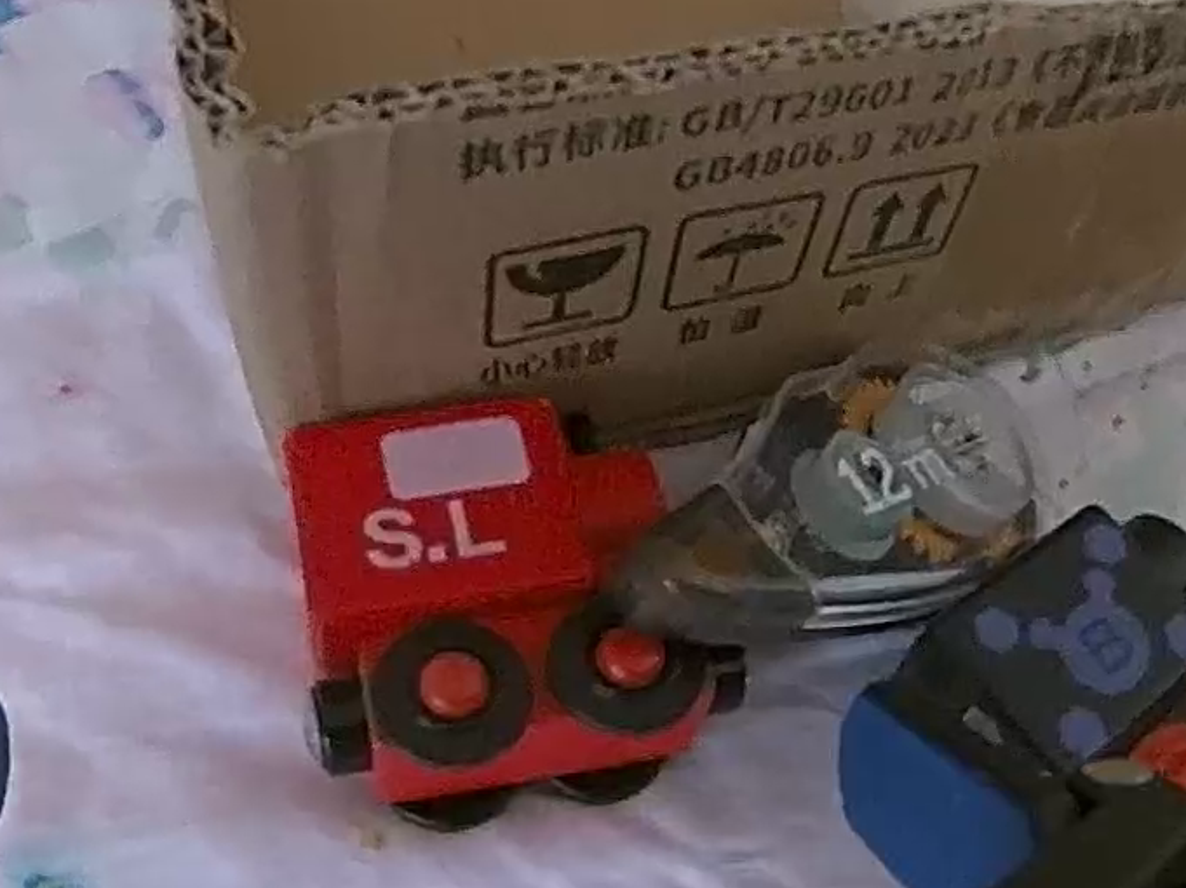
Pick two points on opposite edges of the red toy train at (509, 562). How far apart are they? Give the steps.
Actual size ≈ 4.9 cm
Opposite edges: (488, 402), (538, 784)
Size in pixels = √((538 - 488)² + (784 - 402)²) = 385 px
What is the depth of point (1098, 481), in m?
0.192
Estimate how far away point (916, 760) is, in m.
0.110
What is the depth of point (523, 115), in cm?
13.1
